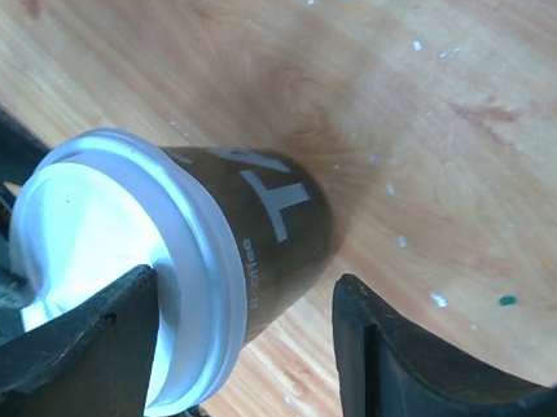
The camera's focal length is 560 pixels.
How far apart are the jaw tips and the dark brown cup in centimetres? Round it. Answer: 5 centimeters
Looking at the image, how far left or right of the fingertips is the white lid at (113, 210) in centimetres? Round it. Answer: left: 4 centimeters
